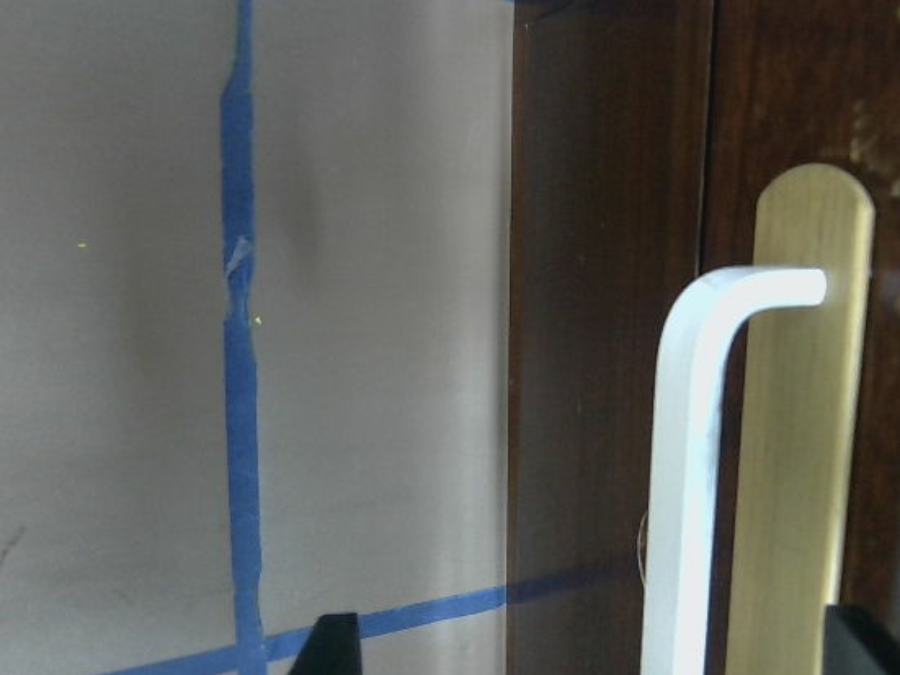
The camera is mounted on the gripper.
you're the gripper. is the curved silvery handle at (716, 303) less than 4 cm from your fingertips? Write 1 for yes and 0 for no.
0
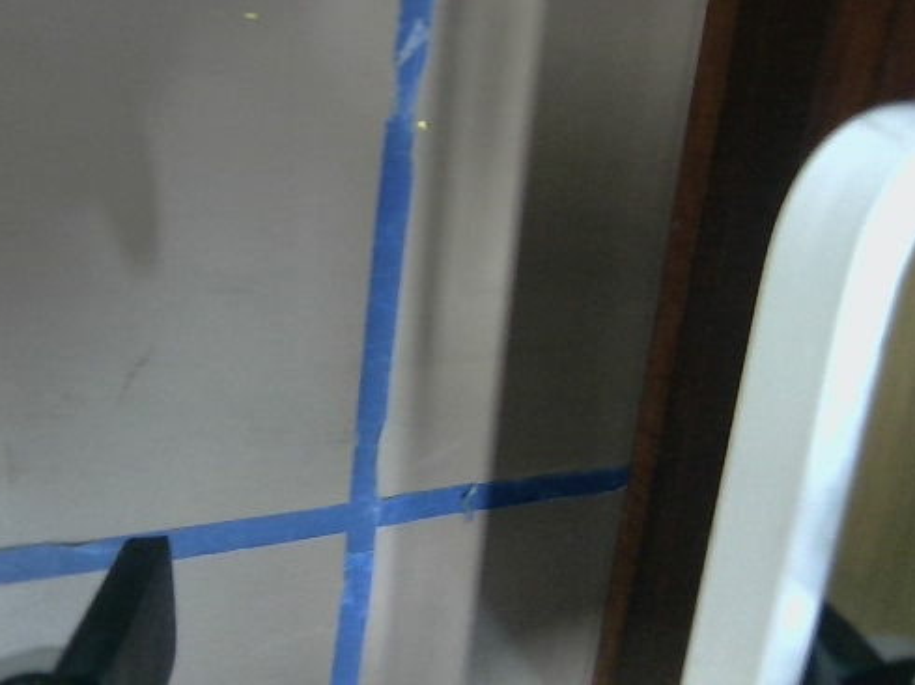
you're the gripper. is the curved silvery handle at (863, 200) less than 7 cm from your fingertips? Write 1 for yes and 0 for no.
0
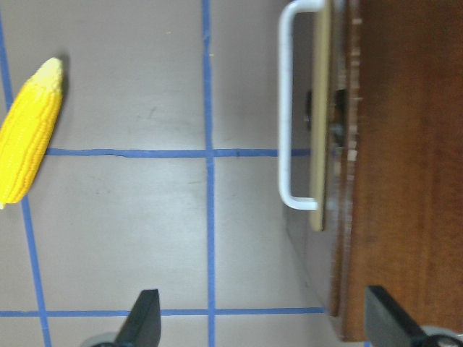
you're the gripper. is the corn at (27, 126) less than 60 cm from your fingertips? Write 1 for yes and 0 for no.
1
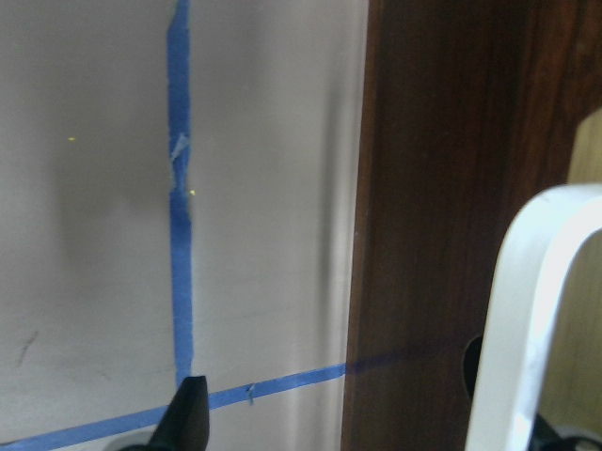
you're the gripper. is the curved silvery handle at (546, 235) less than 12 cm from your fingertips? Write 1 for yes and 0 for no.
1
